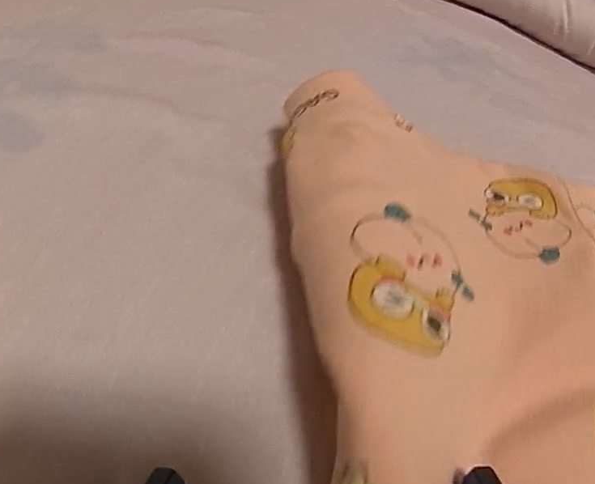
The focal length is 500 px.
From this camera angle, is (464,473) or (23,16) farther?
(23,16)

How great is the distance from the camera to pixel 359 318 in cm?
12.8

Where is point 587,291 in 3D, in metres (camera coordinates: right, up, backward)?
(0.108, -0.014, -0.163)

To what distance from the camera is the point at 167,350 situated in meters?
0.136

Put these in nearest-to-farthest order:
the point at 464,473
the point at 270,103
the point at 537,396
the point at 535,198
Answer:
the point at 464,473, the point at 537,396, the point at 535,198, the point at 270,103

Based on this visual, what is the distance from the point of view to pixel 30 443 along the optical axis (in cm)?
10.9

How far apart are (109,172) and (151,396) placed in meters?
0.089

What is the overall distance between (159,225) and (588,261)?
16.2 centimetres

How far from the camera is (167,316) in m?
0.144

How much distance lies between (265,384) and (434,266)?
61 millimetres

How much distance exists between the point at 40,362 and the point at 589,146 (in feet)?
1.139

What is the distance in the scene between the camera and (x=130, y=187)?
17.4 centimetres

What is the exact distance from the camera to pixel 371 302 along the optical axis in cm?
13.2

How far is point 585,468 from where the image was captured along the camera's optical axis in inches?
4.53

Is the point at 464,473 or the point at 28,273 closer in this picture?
the point at 464,473

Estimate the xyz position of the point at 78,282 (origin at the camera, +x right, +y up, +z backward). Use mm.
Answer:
(-68, -10, -143)

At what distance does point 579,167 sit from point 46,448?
0.310 m

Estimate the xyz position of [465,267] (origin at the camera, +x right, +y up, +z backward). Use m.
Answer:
(0.054, -0.007, -0.153)

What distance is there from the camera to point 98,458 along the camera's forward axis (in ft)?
0.366

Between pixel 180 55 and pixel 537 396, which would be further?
pixel 180 55

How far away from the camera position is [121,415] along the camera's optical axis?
121mm

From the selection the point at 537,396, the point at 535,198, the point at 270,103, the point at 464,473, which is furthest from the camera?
the point at 270,103

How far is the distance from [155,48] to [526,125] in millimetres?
223
